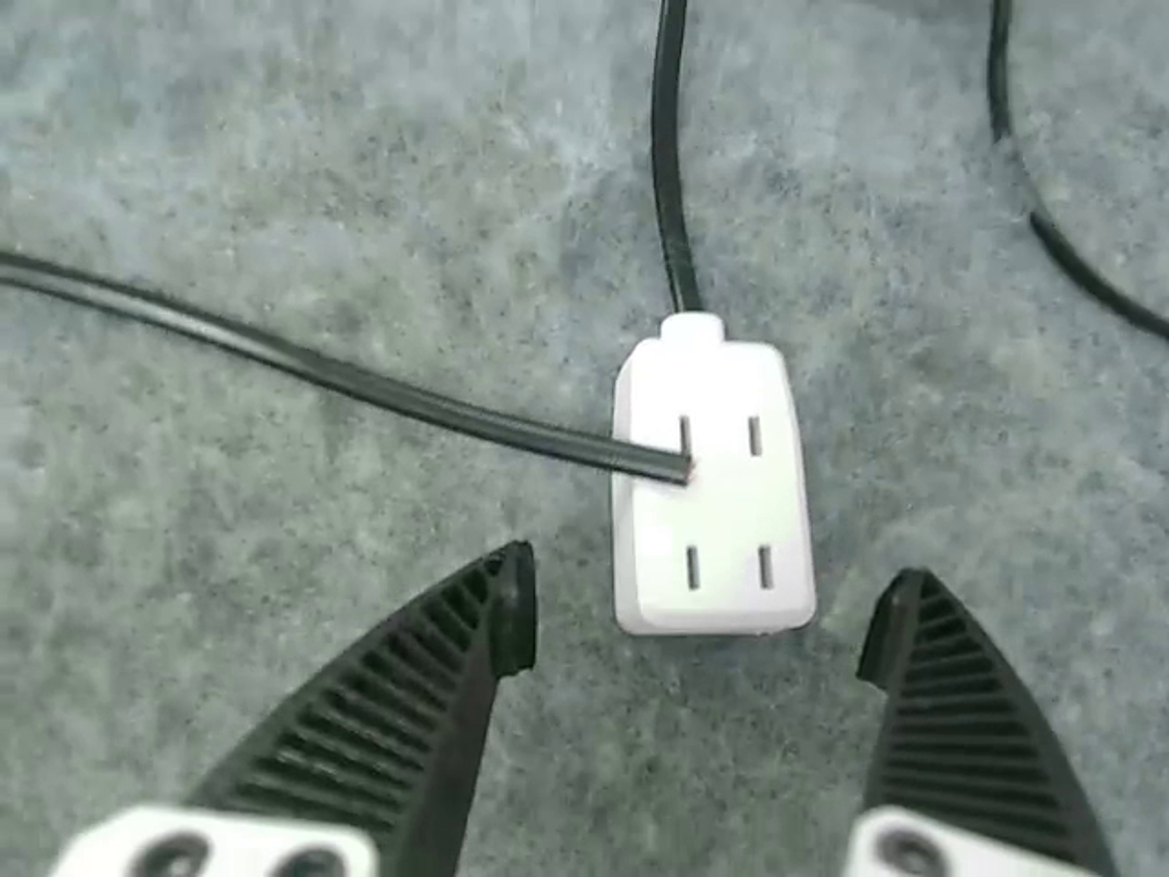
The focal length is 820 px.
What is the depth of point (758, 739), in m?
0.147
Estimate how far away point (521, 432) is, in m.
0.138
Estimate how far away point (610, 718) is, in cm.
14.3
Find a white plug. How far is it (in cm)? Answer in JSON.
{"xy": [713, 552], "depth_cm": 13.2}
